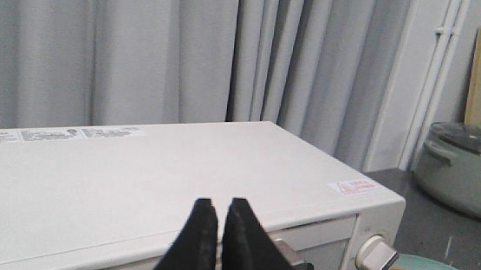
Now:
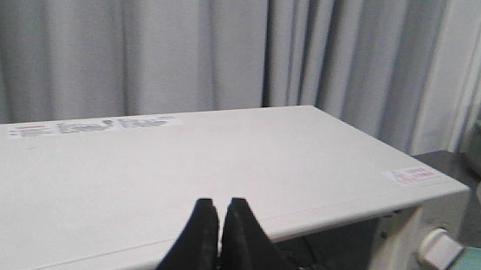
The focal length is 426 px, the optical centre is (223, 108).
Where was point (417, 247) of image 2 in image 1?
[356, 252]
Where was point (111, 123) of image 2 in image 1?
[75, 132]
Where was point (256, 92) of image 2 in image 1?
[221, 106]
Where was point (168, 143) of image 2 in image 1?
[131, 150]
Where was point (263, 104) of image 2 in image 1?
[226, 118]
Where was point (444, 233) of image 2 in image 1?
[380, 240]
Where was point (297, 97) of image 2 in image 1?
[260, 112]
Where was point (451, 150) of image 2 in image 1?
[403, 168]
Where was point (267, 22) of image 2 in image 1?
[233, 40]
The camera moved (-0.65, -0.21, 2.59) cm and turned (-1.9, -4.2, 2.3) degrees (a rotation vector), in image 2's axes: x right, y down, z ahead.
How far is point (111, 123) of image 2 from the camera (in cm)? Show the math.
In image 1: (75, 132)
Lens distortion: small
Without the rotation = (75, 132) rotated by (1.9, 4.2, -2.3) degrees = (110, 123)
Parallax in x = 110 - 111 = -1 px, too small to triangulate
Depth ≈ 39.1 cm
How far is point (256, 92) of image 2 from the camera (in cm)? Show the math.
In image 1: (221, 106)
Lens distortion: small
Without the rotation = (221, 106) rotated by (1.9, 4.2, -2.3) degrees = (252, 91)
Parallax in x = 252 - 256 = -4 px, too small to triangulate
Depth ≈ 70.7 cm
